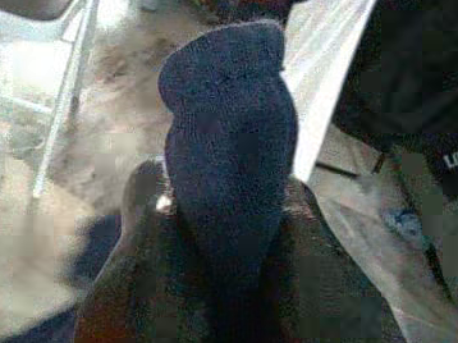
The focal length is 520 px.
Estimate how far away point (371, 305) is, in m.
0.060
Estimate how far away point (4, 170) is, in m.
1.107
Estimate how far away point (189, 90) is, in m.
0.066
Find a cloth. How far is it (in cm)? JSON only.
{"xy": [230, 155], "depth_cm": 6.2}
